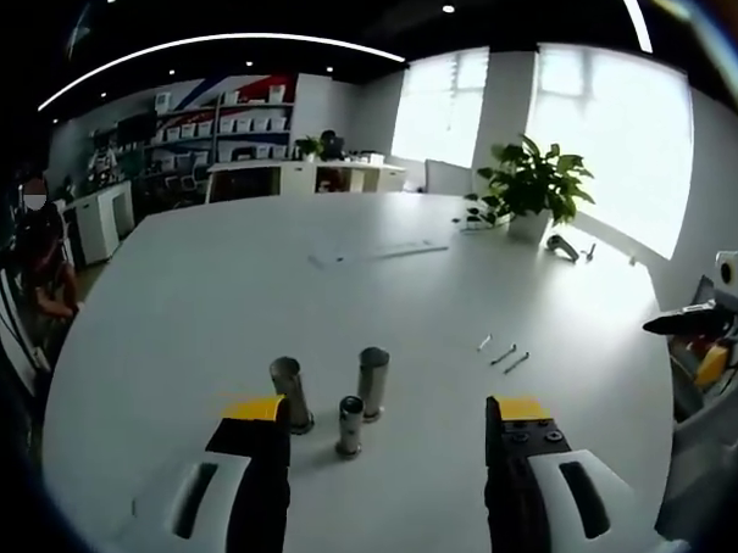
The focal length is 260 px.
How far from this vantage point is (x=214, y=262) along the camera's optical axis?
0.382 m

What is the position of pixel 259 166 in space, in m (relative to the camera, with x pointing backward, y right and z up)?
(-2.500, -1.229, 1.230)

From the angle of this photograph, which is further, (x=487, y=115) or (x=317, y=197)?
(x=487, y=115)

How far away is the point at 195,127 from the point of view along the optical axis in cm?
334.7

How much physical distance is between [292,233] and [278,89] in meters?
4.966

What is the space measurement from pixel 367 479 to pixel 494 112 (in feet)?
10.354

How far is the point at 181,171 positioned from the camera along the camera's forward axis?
3522mm

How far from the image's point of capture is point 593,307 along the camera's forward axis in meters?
0.382

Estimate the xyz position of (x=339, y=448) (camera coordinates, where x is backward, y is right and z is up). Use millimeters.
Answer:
(-154, -23, -123)

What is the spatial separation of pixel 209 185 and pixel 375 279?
2.810 meters

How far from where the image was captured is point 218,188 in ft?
12.580

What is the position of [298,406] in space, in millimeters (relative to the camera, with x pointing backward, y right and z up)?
(-150, -48, -85)

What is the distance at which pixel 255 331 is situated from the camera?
0.836ft

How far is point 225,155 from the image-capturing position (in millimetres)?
3868

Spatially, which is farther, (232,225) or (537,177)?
(537,177)

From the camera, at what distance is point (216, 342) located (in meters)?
0.229

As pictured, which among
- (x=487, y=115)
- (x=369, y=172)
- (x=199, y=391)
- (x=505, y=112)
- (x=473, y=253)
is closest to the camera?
(x=199, y=391)

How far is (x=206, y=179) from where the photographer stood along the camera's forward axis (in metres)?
3.610

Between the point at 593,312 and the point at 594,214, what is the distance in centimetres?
207.2

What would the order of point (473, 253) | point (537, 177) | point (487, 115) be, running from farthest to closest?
point (487, 115), point (537, 177), point (473, 253)

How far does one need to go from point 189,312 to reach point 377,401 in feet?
0.826

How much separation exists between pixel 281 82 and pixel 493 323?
5.506 meters

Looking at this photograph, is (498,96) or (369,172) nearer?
(498,96)
